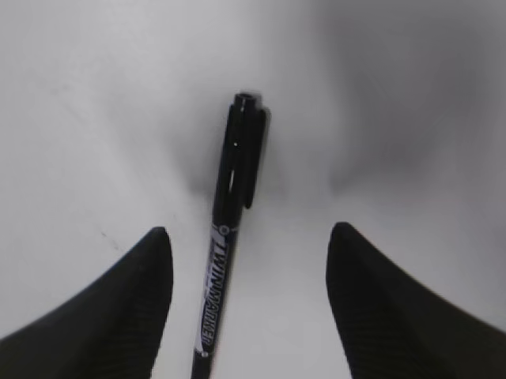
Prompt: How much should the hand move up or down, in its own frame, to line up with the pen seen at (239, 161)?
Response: Up 2.3 cm

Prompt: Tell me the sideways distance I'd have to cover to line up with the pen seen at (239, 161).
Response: Left 0.3 cm

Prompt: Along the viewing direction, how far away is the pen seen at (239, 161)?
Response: 13.0 cm

